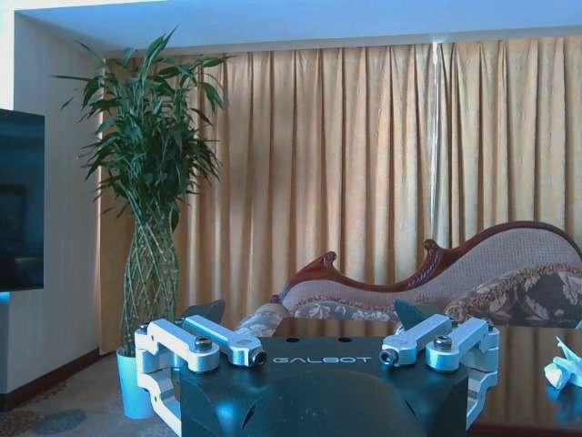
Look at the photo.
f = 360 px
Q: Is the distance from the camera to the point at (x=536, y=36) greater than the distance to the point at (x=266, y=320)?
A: Yes.
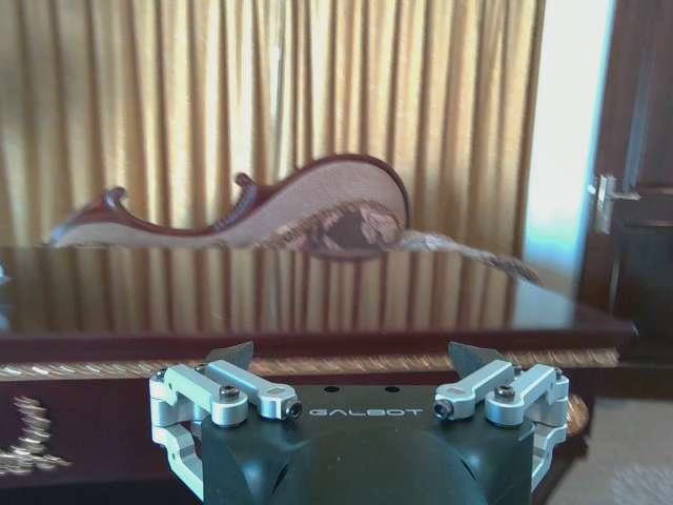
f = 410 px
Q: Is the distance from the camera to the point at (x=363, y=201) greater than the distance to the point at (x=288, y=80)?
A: No.
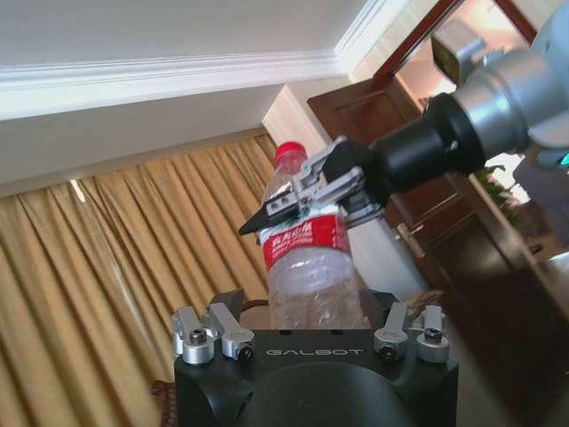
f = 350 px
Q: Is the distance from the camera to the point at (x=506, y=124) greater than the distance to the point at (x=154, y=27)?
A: No.
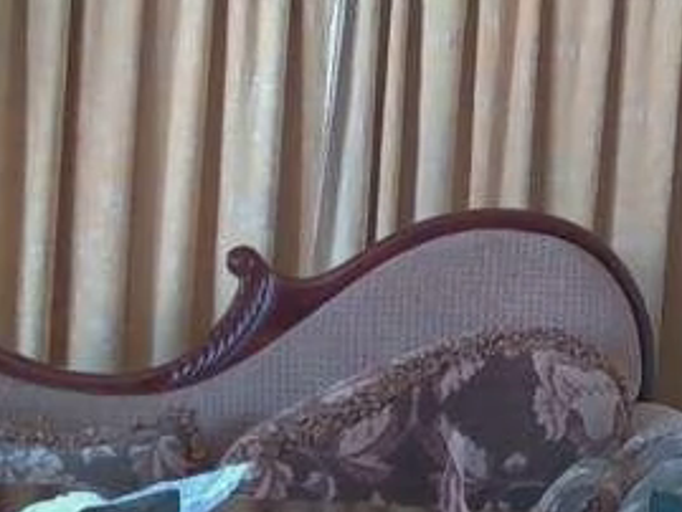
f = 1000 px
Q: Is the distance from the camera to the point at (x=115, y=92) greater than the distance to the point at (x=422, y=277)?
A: Yes.
